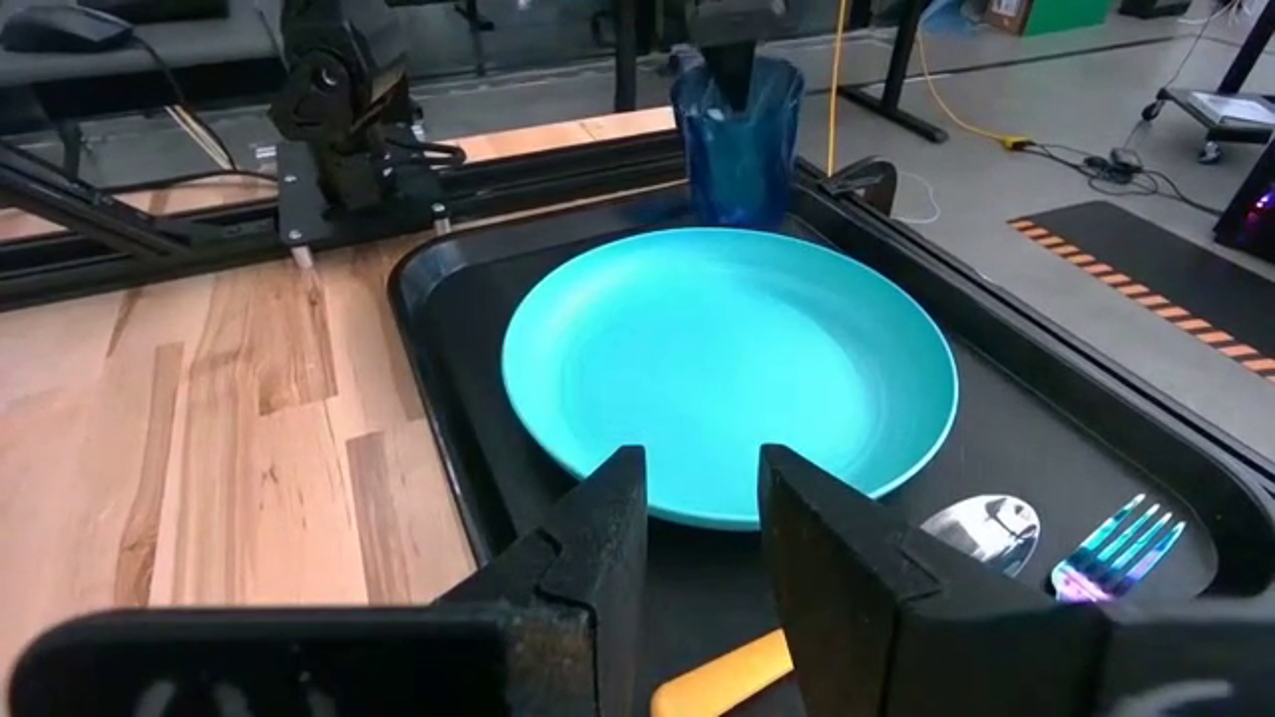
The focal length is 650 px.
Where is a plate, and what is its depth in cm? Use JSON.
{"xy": [710, 341], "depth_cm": 41.9}
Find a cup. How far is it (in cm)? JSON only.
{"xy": [742, 140], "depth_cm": 46.0}
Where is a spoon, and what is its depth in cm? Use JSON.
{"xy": [989, 524], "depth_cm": 29.2}
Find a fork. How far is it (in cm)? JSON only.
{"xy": [1090, 578], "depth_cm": 29.1}
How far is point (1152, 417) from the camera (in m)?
0.346
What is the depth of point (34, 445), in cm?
35.0
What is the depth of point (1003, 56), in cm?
410.2
